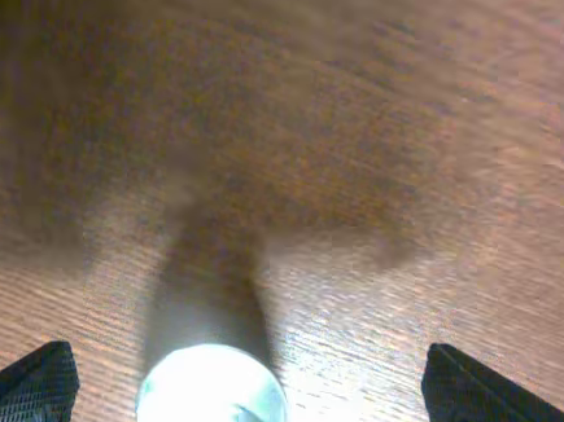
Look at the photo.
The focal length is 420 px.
Quick one: depth of the point at <292, 96>? A rough figure will do.
Answer:
It's roughly 119 millimetres from the lens.
how far away is the point at <213, 201> from the camera in this shot
A rough figure will do.
Answer:
Roughly 120 millimetres.
How long would a straight line from the point at <323, 119> to the point at <249, 190> be? A rough figure will do.
Answer:
That's roughly 29 millimetres.
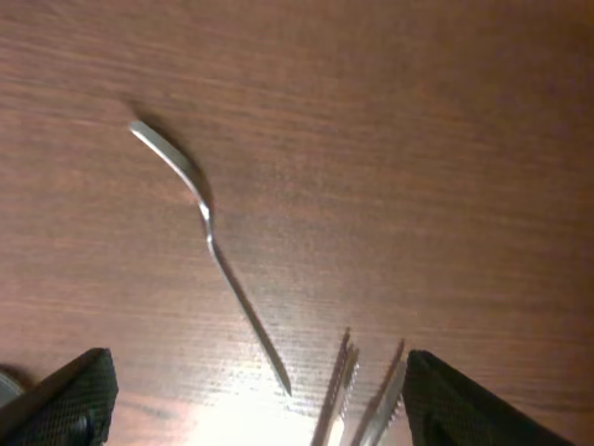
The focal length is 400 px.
Quick one: depth of the point at <69, 69>? A rough figure will do.
Answer:
It's roughly 190 millimetres from the lens.
how far away is the point at <151, 25> from the camera in this shot
A rough figure will do.
Answer:
Roughly 198 millimetres.
How long would a straight line from the point at <63, 200> to the point at <254, 167> be? A rough figure will do.
Answer:
That's roughly 104 millimetres.
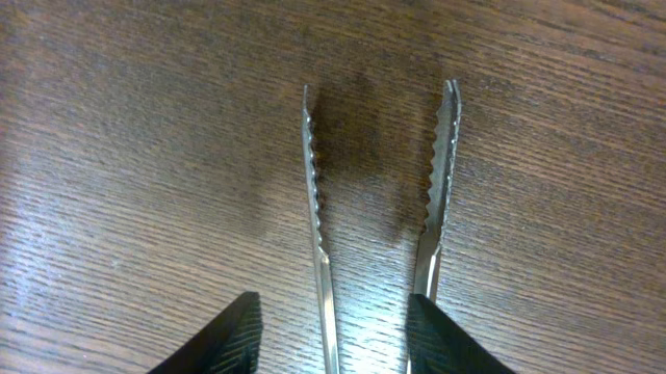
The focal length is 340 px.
Quick one: depth of the point at <591, 111>? A rough figure will do.
Answer:
It's roughly 103 millimetres from the lens.
how far away is the point at <206, 306> from the camera in this shot
A rough figure will do.
Answer:
Roughly 126 millimetres.
How long would a straight line from the point at <302, 266> to the point at <129, 84> be? A rough figure will do.
Answer:
That's roughly 84 millimetres.
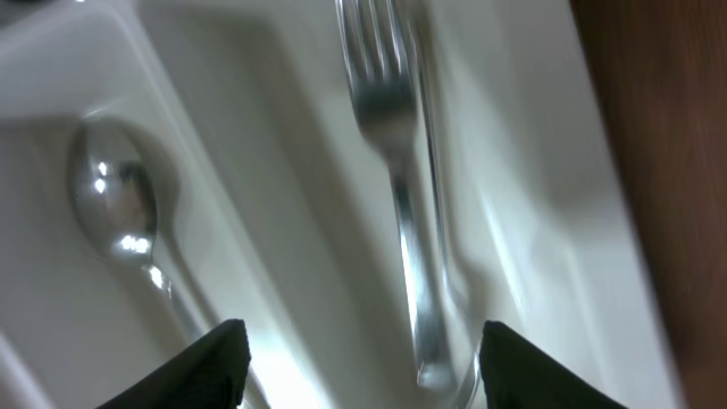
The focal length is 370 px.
Quick one: depth of the point at <280, 148>? A rough figure will do.
Answer:
It's roughly 158 millimetres from the lens.
how far away is the point at <428, 74> from the camera in this shot
A rough figure will do.
Answer:
Roughly 149 millimetres.
How long would a straight line from the point at <519, 339> to the point at <436, 228> be? A rough figure will do.
Answer:
That's roughly 86 millimetres.
